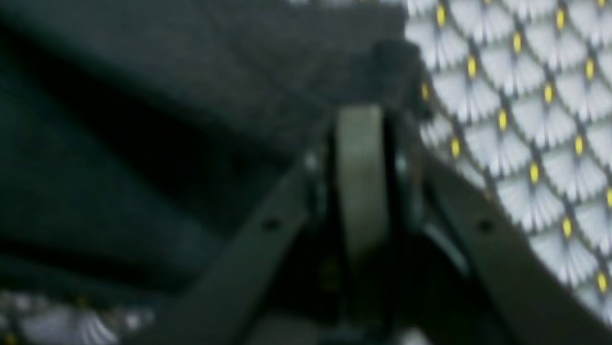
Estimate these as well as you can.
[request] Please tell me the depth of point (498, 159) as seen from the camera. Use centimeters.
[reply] about 22.2 centimetres
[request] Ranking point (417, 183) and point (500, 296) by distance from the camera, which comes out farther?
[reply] point (417, 183)
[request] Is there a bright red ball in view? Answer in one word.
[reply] No
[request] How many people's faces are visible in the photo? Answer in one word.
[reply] Zero
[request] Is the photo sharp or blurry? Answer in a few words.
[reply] Quite blurry
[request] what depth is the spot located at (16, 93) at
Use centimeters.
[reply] about 19.7 centimetres
